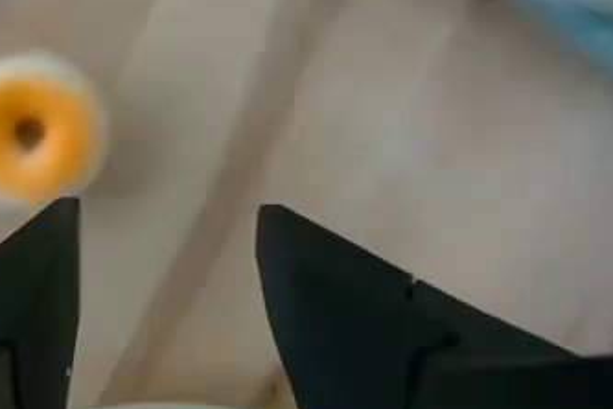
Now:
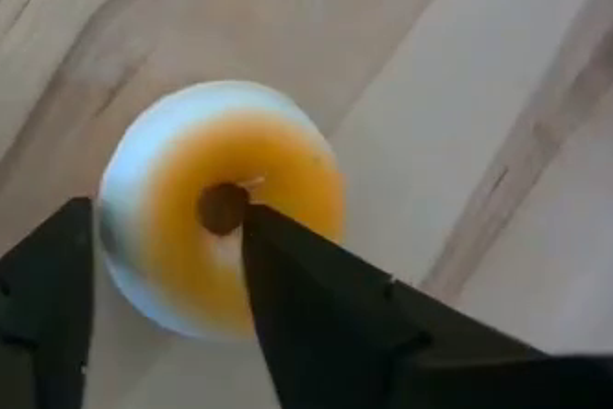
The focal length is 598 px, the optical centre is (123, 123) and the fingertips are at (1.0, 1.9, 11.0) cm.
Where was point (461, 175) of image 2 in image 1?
[231, 77]
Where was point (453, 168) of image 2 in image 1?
[223, 73]
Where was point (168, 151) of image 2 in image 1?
out of view
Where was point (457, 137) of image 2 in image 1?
[220, 50]
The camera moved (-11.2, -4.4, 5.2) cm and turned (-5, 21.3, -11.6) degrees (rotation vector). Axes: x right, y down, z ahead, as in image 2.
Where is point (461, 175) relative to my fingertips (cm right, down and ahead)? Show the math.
In image 1: (231, 77)
Lens distortion: small
Corrected for the turn = (231, 77) rotated by (5, -21.3, 11.6) degrees = (20, 24)
Shift in x = 20 − 461 = -441 px
Pixels from centre = 20 − 123 = -103 px
Depth = (focal length × move right − pixels from centre × move ahead) / shift = (598 × (-11.2) − (-103) × 5.2) / (-441) = (-6697.6 − (-535.6)) / (-441) = -6162 / (-441) = 14.0 cm
Right of the camera = (x − centre x) × depth / focal length = (461 − 123) × 14.0 / 598 = 7.9 cm
Down from the camera = (y − centre y) × depth / focal length = (175 − 123) × 14.0 / 598 = 1.2 cm
From the fingertips = (right, down, depth) − fingertips = (7.9, 1.2, 14.0) − (1.0, 1.9, 11.0) = (6.9, -0.7, 3.0) cm
Between the fingers? no
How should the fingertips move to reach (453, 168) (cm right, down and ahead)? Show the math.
In image 1: (223, 73)
Lens distortion: small
Corrected for the turn = (223, 73) rotated by (5, -21.3, 11.6) degrees = (13, 18)
Shift in x = 13 − 453 = -440 px
Pixels from centre = 13 − 123 = -110 px
Depth = (focal length × move right − pixels from centre × move ahead) / shift = (598 × (-11.2) − (-110) × 5.2) / (-440) = (-6697.6 − (-572)) / (-440) = -6125.6 / (-440) = 13.9 cm
Right of the camera = (x − centre x) × depth / focal length = (453 − 123) × 13.9 / 598 = 7.7 cm
Down from the camera = (y − centre y) × depth / focal length = (168 − 123) × 13.9 / 598 = 1.0 cm
From the fingertips = (right, down, depth) − fingertips = (7.7, 1.0, 13.9) − (1.0, 1.9, 11.0) = (6.7, -0.9, 2.9) cm
Between the fingers? no
